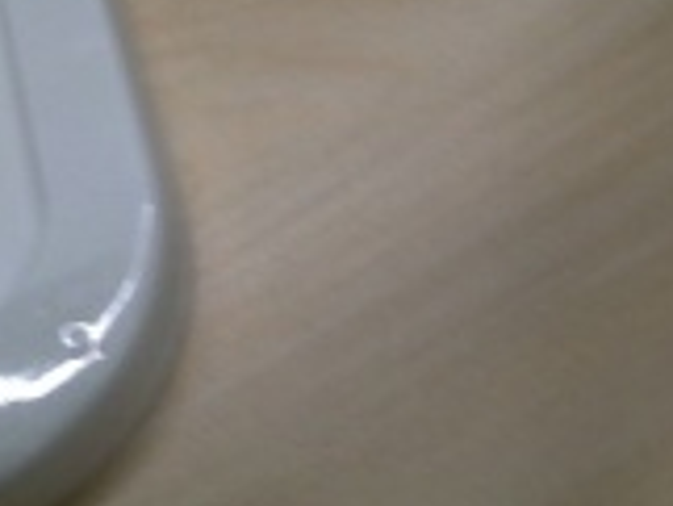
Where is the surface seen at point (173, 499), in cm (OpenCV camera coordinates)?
(-2.3, 3.5, 12.9)

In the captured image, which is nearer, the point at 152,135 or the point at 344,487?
the point at 344,487

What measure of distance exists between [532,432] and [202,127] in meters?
0.074

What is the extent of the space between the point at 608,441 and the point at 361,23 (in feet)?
0.275

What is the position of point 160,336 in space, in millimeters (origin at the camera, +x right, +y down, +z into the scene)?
(-27, 13, 138)

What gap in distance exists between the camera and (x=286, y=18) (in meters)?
0.166

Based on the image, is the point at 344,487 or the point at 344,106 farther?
the point at 344,106

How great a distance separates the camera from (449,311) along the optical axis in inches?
5.52

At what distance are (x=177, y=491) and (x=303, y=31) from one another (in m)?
0.084

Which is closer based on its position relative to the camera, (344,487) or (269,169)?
(344,487)

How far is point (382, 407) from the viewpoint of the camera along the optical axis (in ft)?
0.439

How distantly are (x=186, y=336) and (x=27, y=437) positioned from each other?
27 mm

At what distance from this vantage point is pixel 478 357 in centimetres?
13.7

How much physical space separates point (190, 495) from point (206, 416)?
12 mm

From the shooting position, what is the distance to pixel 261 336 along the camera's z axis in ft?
0.456

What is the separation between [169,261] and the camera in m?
0.143

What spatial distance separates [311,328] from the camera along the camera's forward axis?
5.49 inches

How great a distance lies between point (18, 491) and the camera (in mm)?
128

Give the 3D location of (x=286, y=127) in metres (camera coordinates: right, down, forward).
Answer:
(-0.009, -0.022, 0.155)

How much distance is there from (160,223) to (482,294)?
0.171 feet

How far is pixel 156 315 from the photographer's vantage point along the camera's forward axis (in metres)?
0.139
